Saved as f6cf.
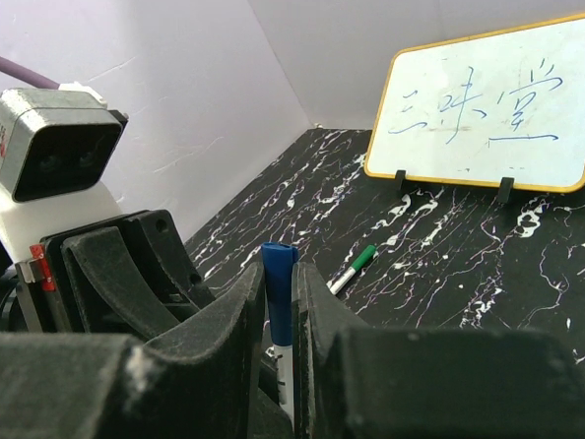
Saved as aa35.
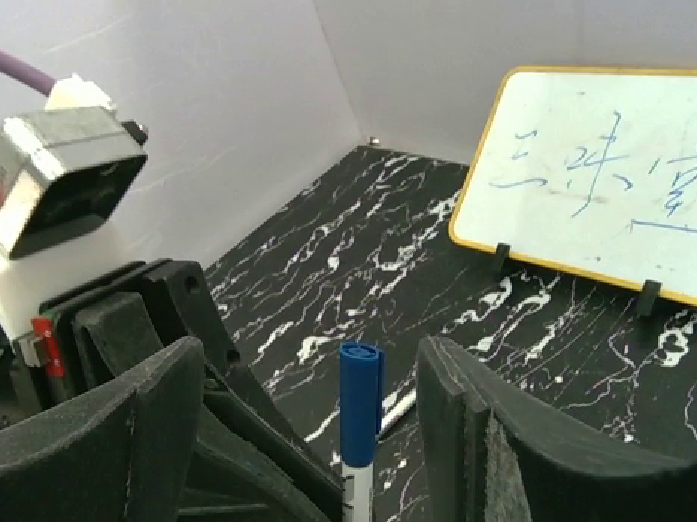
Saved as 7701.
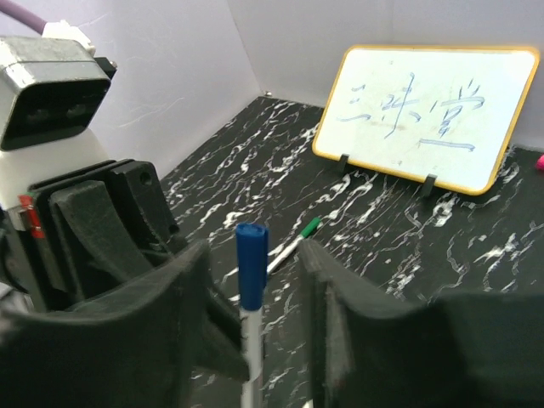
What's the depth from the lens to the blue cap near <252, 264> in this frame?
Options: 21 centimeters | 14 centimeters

14 centimeters

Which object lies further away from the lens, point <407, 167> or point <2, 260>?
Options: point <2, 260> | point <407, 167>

point <407, 167>

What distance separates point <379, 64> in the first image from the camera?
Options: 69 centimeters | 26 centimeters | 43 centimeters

69 centimeters

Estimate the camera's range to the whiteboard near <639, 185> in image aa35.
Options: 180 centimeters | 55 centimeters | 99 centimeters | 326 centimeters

55 centimeters

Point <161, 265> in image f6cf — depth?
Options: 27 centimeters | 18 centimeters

18 centimeters

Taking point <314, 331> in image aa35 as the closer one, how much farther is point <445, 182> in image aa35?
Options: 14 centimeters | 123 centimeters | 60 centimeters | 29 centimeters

14 centimeters

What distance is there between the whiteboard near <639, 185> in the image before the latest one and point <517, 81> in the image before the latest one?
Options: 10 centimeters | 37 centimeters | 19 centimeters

19 centimeters

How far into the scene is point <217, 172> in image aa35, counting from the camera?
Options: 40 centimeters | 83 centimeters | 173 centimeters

83 centimeters

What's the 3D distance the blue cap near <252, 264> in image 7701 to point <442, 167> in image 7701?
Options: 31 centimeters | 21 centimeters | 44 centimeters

44 centimeters

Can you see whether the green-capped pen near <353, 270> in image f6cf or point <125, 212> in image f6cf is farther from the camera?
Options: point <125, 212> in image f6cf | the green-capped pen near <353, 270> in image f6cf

point <125, 212> in image f6cf

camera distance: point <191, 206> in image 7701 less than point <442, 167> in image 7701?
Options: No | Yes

No

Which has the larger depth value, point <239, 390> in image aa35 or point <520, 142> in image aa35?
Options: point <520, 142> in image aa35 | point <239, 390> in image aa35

point <520, 142> in image aa35

